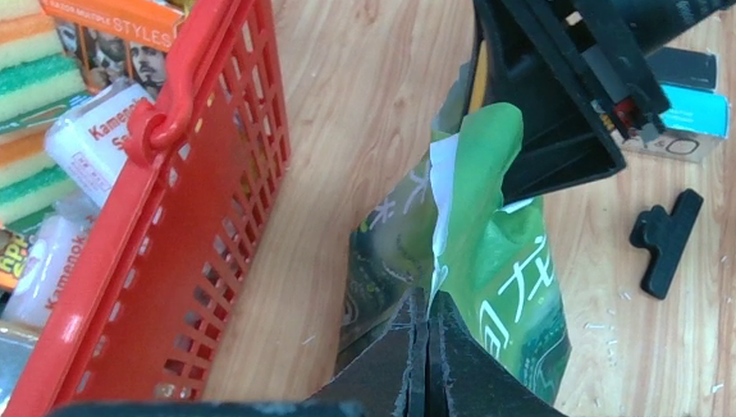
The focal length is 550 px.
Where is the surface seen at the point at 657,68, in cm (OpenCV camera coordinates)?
(24.5, -11.9, 44.8)

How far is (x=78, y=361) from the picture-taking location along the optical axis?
210 mm

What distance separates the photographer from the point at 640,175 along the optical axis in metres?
0.464

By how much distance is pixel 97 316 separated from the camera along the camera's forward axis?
0.706 ft

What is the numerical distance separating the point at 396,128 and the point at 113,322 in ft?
1.010

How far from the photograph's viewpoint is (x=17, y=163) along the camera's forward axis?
369 millimetres

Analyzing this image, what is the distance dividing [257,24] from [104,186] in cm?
12.5

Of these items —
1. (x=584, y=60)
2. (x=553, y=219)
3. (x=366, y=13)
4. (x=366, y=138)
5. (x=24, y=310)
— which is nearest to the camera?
(x=584, y=60)

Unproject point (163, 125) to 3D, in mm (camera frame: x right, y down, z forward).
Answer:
(-78, -31, 224)

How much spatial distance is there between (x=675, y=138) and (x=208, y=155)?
1.211 ft

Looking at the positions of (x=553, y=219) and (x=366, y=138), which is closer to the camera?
(x=553, y=219)

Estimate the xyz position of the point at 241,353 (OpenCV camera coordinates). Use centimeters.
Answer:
(-9.6, 11.2, 43.1)

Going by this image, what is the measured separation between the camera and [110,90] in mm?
351

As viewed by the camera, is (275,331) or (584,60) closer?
(584,60)

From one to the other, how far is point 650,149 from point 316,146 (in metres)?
0.293

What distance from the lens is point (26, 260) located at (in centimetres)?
35.4

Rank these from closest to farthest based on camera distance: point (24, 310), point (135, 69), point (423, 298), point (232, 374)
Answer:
point (423, 298)
point (24, 310)
point (135, 69)
point (232, 374)

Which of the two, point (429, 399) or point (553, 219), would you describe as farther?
point (553, 219)

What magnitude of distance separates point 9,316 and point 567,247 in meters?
0.387

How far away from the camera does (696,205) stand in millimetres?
440

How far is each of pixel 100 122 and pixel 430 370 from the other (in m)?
0.298

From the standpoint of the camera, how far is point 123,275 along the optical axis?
0.731 ft

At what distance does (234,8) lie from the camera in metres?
0.256
